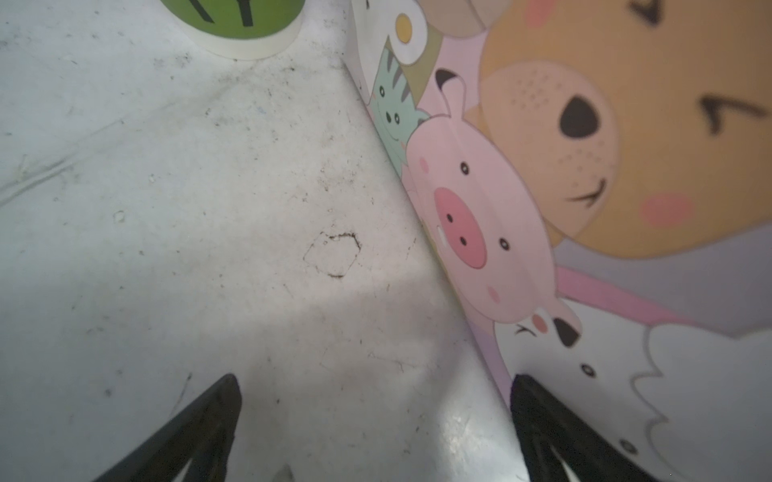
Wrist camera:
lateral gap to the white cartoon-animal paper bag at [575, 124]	Right by 37 mm
